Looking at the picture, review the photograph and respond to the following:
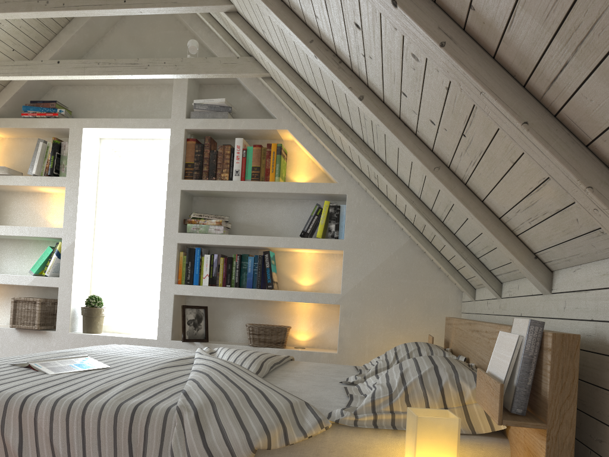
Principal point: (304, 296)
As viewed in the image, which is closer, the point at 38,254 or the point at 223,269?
the point at 223,269

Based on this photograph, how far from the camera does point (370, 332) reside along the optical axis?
120 inches

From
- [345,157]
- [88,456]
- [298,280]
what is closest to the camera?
[88,456]

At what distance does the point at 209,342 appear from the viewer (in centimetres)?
327

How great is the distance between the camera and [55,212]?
3.62 metres

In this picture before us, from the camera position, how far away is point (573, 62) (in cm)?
62

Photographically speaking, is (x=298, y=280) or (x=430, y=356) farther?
(x=298, y=280)

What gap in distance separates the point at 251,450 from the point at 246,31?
1673 mm

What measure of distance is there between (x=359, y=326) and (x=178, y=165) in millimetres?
1503

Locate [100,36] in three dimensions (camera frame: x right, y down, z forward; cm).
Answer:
(-139, -178, 357)

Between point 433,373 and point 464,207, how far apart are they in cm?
44

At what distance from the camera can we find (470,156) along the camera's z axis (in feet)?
3.79

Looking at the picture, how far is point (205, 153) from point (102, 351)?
1.50m

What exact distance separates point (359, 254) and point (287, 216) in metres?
0.58

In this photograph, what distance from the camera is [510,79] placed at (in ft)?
2.47

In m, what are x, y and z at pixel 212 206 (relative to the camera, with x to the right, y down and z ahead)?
(-0.60, -0.59, 3.43)

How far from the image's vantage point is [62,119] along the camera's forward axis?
11.2ft

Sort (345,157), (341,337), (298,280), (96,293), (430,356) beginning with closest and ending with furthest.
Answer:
(430,356)
(345,157)
(341,337)
(298,280)
(96,293)

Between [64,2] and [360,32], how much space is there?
5.40 feet

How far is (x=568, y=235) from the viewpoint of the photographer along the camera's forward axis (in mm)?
1040

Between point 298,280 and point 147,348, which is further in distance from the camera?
point 298,280

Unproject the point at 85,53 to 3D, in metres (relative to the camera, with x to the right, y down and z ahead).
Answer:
(-1.50, -1.67, 3.60)

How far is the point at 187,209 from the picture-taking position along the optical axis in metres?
3.37
